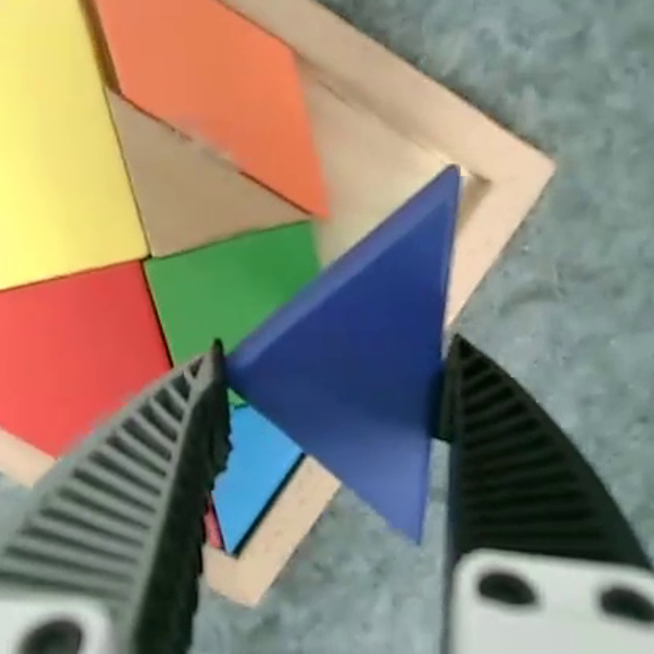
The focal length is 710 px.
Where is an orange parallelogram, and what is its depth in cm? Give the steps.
Pixel: (208, 57)
Opposite edges: (163, 118), (232, 11)
Apparent span = √((232 - 163)² + (118 - 11)²) = 127 px
Real span ≈ 2.2 cm
Distance = focal length · real span / apparent span = 710 · 2.2 / 127 = 12.3 cm
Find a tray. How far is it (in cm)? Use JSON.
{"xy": [502, 164], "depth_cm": 13.5}
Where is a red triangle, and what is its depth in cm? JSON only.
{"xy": [19, 359], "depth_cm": 14.7}
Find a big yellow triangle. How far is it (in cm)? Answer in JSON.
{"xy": [13, 167], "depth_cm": 13.4}
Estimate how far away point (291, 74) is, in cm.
12.8
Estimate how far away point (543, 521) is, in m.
0.087
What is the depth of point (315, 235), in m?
0.139
